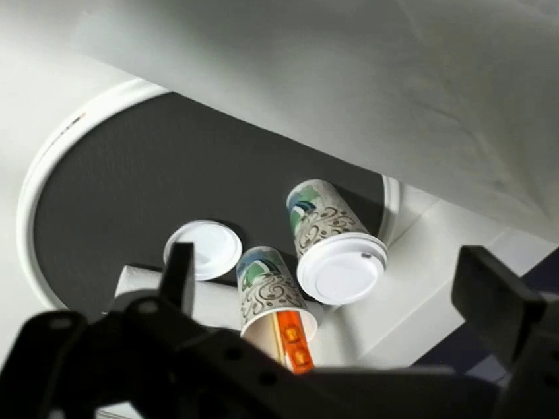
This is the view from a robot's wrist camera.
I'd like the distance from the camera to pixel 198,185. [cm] 52.1 centimeters
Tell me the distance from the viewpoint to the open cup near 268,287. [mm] 546 millimeters
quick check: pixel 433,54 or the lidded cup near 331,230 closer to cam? pixel 433,54
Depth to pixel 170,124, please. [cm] 46.7 centimeters
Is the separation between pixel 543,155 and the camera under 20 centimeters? no
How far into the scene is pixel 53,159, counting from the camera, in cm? 45.3 centimeters
